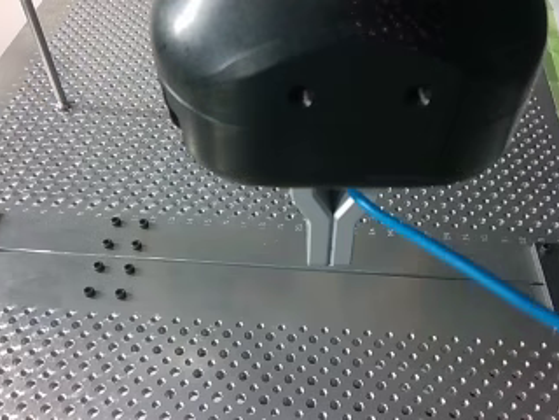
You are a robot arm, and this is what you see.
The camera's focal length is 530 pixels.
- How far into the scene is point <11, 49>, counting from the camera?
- 0.806 metres
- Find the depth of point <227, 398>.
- 0.447 metres
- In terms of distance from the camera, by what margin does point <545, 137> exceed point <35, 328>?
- 0.186 metres
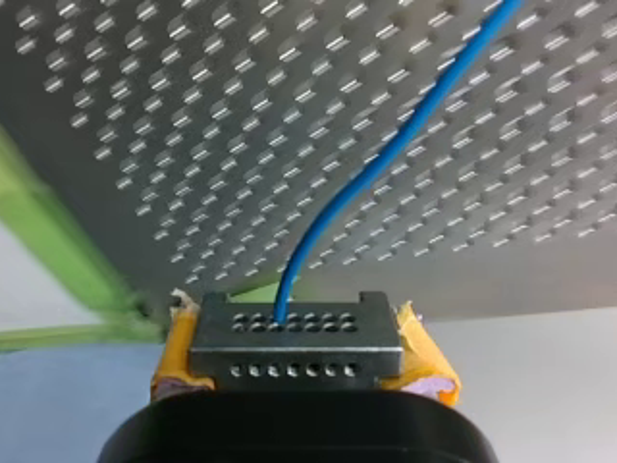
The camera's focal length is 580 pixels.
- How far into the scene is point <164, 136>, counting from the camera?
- 0.281 metres
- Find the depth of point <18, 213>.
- 0.332 metres
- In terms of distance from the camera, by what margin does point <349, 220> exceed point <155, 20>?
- 0.074 metres
